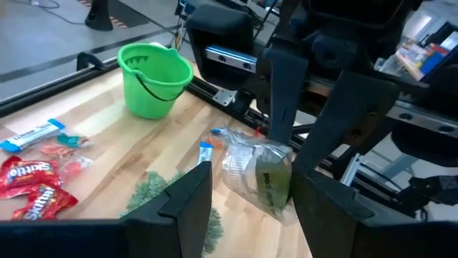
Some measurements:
What's the left-right and up-down distance between where the gripper is pointing and the wrapper at (259,170)?

Right 0.002 meters; up 0.004 meters.

